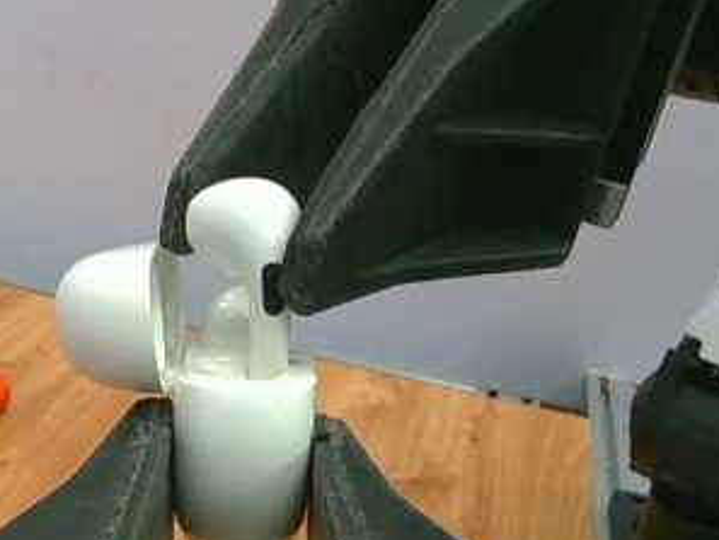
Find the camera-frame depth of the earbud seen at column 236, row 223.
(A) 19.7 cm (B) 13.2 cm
(B) 13.2 cm
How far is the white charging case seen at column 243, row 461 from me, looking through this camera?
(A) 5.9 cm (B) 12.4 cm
(B) 12.4 cm
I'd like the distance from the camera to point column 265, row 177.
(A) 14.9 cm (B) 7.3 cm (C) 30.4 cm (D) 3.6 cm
(A) 14.9 cm
